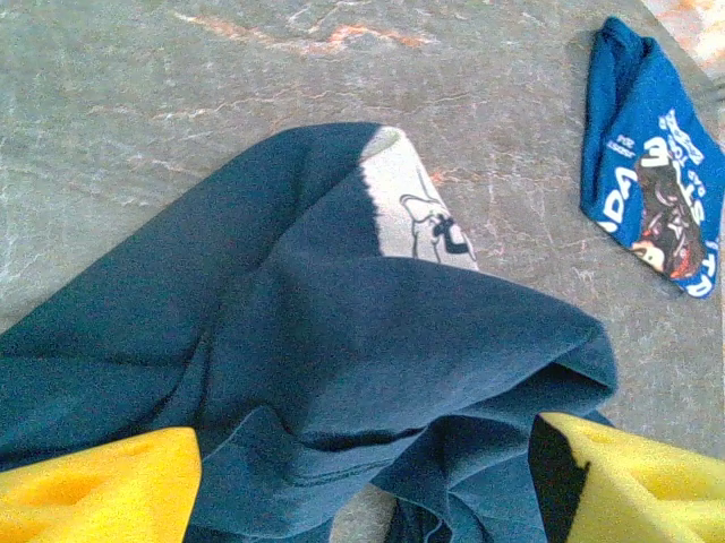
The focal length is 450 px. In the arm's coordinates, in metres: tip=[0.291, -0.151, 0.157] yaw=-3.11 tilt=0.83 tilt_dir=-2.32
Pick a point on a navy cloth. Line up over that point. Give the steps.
Navy cloth: pixel (331, 364)
Going straight down, the gripper lands at: (191, 377)
Offset right in the image ≈ 0.035 m
Offset up in the image ≈ 0.008 m
Image right, in the arm's axes = (cos(yaw), sin(yaw)) = (cos(-3.11), sin(-3.11)) = (-1.000, -0.032)
Image up, in the arm's axes = (-sin(yaw), cos(yaw)) = (0.032, -1.000)
Move = offset right × image right + offset up × image up = 0.035 × (-1.000, -0.032) + 0.008 × (0.032, -1.000) = (-0.035, -0.009) m
New position = tip + move = (0.291, -0.151) + (-0.035, -0.009) = (0.256, -0.160) m
Distance to move = √((-0.035)² + (-0.009)²) = 0.036 m
Lined up to begin with (within 0.02 m)? 0.036 ≥ 0.02, so no
